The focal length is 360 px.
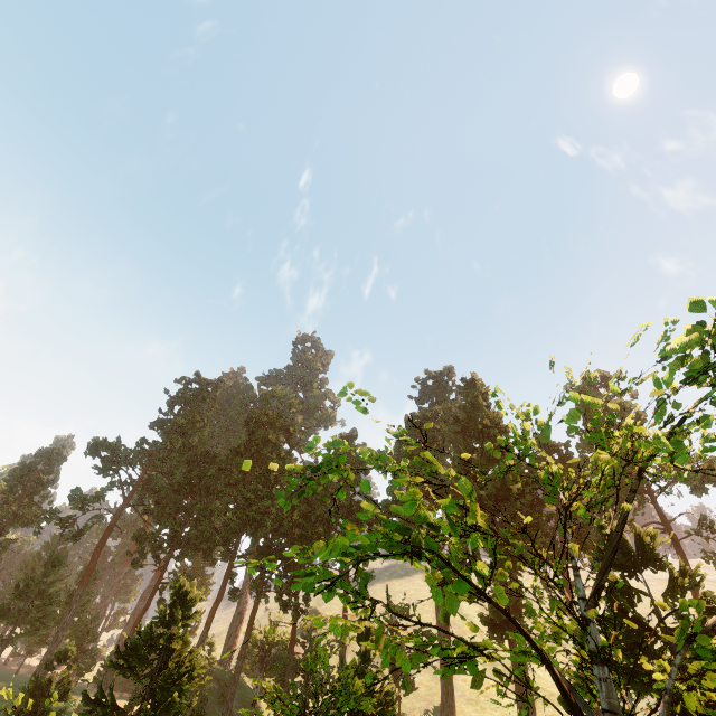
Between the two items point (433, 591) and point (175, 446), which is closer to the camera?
point (433, 591)

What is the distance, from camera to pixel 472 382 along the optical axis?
45094 millimetres

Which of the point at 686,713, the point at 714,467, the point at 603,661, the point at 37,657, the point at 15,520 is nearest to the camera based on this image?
the point at 603,661

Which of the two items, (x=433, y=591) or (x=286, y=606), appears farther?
(x=286, y=606)

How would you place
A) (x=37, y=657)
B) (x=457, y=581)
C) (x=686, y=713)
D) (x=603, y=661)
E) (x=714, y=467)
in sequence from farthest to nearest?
1. (x=37, y=657)
2. (x=714, y=467)
3. (x=686, y=713)
4. (x=603, y=661)
5. (x=457, y=581)

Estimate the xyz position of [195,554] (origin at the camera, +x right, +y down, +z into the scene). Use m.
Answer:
(-18.26, 22.02, 40.16)

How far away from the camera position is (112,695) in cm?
1399

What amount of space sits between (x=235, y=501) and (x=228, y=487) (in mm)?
2182

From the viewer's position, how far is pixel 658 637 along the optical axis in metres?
13.3

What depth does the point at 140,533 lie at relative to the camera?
36000 mm

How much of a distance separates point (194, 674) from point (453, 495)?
27.2 meters

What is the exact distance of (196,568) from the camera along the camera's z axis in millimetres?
55812

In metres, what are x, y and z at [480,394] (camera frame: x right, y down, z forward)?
(15.06, 4.47, 44.00)

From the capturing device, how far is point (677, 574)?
48.3 ft

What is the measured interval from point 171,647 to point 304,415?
53.7 m

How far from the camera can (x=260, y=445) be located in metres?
41.2

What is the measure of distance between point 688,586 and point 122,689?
5802 cm

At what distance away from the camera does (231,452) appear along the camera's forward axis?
40719 mm

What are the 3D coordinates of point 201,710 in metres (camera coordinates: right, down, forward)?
(-11.75, 26.57, 26.95)

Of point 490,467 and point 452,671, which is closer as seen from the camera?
point 452,671

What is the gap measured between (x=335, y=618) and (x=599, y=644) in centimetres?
498

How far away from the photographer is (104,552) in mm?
64812

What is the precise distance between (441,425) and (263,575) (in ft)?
87.3
